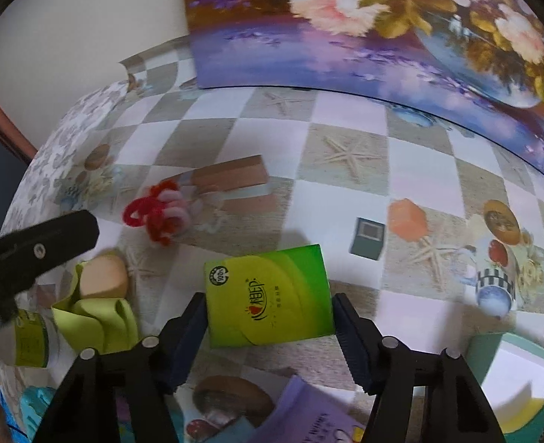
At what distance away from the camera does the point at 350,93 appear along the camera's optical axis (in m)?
0.191

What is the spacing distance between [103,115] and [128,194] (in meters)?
0.228

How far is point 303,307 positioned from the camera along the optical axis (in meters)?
0.101

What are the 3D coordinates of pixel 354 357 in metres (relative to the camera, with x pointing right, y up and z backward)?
(0.033, -0.053, -0.075)

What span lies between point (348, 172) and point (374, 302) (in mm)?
89

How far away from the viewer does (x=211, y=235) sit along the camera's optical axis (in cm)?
15.0

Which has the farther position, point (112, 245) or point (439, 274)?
point (112, 245)

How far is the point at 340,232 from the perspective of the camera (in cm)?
13.7

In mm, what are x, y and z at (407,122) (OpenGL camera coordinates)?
(123, 92, -171)

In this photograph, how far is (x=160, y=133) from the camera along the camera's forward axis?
0.688ft

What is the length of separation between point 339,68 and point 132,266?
0.809ft

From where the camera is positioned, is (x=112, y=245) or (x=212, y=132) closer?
(x=112, y=245)

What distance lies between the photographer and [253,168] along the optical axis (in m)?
0.168

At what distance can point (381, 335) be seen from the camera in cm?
7.5

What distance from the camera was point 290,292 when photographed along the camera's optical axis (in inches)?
4.12

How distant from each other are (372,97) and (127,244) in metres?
0.257

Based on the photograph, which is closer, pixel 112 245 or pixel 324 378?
pixel 324 378
